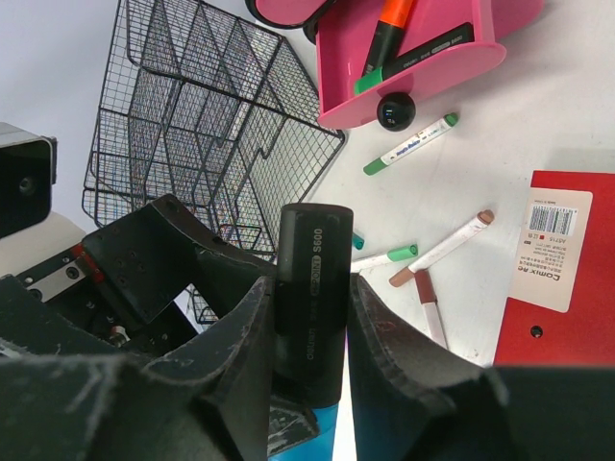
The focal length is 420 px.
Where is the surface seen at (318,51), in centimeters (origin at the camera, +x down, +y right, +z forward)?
(-17.0, 1.1, 39.5)

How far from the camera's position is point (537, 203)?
11.11 inches

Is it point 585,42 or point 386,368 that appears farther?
point 585,42

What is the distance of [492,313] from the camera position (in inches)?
12.73

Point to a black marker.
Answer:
(314, 278)

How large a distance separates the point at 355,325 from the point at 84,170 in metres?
0.84

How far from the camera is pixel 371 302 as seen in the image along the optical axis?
0.363 feet

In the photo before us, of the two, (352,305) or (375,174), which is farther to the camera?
(375,174)

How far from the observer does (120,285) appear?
19.4 centimetres

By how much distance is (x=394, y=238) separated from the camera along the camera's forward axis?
1.396 ft

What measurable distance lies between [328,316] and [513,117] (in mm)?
275

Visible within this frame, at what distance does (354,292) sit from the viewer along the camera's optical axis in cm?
12.0

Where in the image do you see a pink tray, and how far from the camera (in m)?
(454,71), 0.284 m

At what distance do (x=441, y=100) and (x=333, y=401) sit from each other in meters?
0.33

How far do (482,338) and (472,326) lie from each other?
0.01 meters

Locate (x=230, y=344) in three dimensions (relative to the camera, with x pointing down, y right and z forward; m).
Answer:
(0.023, -0.016, 0.084)

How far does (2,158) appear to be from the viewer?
17.0cm

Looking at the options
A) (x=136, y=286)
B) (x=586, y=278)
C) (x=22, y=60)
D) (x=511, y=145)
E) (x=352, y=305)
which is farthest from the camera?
(x=22, y=60)

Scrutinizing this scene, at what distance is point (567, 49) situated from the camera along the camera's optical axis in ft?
0.97
